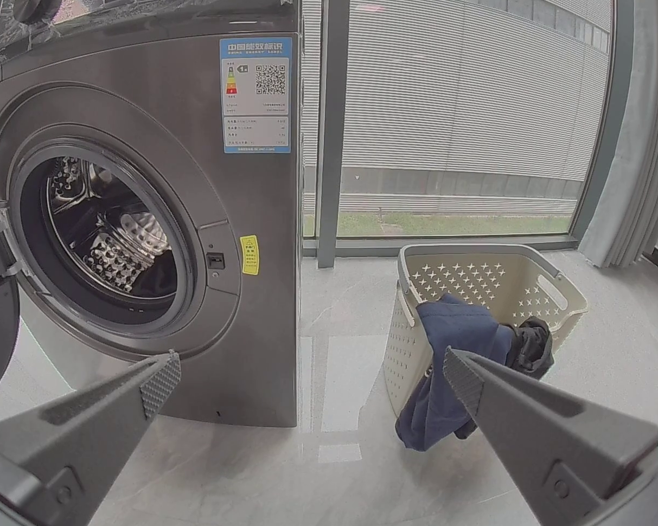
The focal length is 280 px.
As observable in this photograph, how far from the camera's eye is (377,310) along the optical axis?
944 millimetres

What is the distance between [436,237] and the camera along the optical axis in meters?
1.272

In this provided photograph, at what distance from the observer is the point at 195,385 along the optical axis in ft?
1.563

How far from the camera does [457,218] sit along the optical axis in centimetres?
125.5

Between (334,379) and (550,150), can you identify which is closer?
(334,379)

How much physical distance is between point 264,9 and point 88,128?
0.766ft

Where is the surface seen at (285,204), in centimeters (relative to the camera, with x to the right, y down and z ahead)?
(-4.5, -6.1, 28.6)

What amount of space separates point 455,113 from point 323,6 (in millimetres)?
650

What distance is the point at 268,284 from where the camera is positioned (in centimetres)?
34.5

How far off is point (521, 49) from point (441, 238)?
90.7 centimetres

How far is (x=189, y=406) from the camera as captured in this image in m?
0.528

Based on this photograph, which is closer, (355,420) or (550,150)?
(355,420)

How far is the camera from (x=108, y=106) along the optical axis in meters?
0.210

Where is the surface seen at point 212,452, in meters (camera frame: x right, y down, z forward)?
(-0.239, 0.418, 0.529)

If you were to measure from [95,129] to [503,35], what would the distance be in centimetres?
133.8

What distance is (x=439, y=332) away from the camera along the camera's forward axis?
1.292ft

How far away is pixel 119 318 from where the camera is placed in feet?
1.346

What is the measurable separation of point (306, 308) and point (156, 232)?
20.38 inches

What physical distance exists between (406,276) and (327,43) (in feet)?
2.266

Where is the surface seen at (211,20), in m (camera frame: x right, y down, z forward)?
(-0.101, -0.208, 0.175)

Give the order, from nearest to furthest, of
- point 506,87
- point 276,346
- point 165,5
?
point 165,5
point 276,346
point 506,87

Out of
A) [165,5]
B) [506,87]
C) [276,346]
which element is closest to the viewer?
[165,5]

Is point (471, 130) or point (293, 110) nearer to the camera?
point (293, 110)
